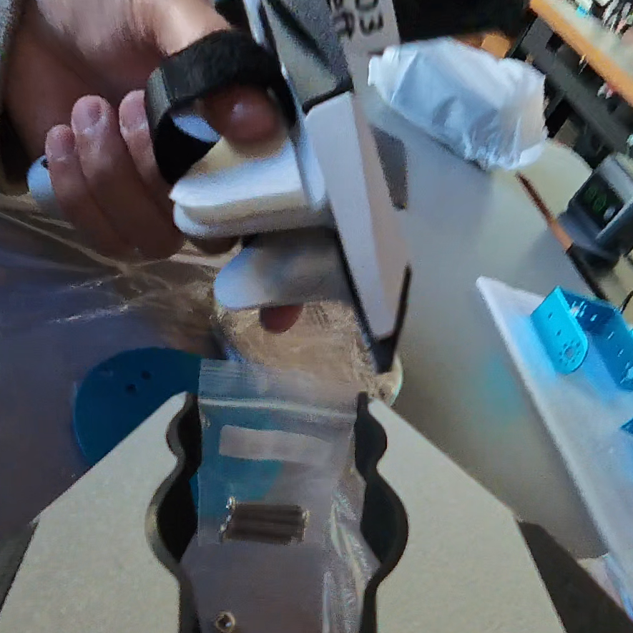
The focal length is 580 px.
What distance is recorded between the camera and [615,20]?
8.998 ft

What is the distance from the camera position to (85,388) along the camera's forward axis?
207mm

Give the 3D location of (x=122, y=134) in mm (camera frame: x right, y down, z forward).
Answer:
(-67, -56, 215)

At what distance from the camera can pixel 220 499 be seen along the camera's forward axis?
0.14 m

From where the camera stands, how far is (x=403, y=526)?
88 mm

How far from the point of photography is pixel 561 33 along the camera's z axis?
199.5 cm

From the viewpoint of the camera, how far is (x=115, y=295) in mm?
258

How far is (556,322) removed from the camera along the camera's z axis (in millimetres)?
396

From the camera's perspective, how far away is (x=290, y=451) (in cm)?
13.8

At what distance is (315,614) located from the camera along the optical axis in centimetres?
17.9

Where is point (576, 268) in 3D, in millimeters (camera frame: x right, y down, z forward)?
(227, -29, 552)
